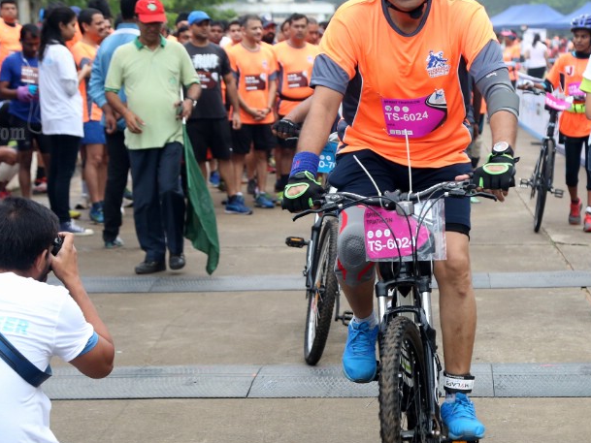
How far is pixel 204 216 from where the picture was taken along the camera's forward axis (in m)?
9.01

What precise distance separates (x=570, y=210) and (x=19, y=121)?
527cm

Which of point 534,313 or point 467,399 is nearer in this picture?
point 467,399

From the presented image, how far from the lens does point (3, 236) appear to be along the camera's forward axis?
3874mm

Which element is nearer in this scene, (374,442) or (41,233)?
(41,233)

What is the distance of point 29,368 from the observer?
150 inches

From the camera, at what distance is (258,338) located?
7.27 metres

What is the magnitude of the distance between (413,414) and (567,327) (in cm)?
339

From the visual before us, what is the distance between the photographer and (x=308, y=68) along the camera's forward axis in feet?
42.3

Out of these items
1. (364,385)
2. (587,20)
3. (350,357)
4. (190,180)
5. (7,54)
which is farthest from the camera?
(7,54)

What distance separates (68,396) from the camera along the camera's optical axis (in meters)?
6.07

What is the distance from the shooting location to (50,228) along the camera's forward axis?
12.9 feet

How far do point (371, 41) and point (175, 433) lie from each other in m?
2.01

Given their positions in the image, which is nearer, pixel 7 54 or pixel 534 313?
pixel 534 313

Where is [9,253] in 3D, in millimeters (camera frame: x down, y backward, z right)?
(101, -3877, -895)

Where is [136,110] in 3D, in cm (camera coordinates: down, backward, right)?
(-83, -929, -119)

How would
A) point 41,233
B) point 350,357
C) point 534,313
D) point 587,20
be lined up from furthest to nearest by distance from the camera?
point 587,20
point 534,313
point 350,357
point 41,233

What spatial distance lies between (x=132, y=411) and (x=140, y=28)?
4.19m

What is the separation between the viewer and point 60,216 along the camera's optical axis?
10765 millimetres

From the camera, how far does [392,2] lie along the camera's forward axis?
455 centimetres

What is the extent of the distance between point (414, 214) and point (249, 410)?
6.62ft

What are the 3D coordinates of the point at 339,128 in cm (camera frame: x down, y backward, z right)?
(-44, -576, 21)

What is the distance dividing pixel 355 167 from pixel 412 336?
3.00 feet
